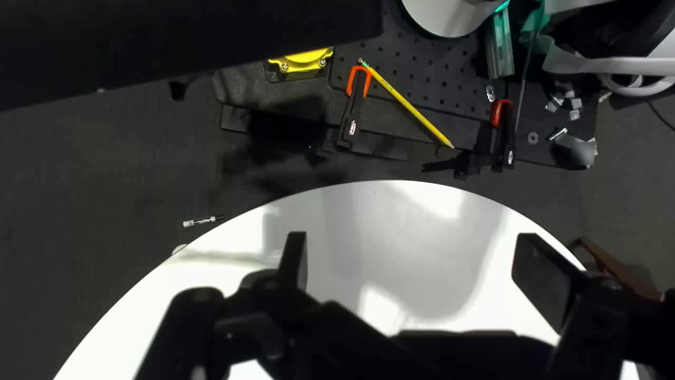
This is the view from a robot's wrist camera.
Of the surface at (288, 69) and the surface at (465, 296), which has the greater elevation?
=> The surface at (288, 69).
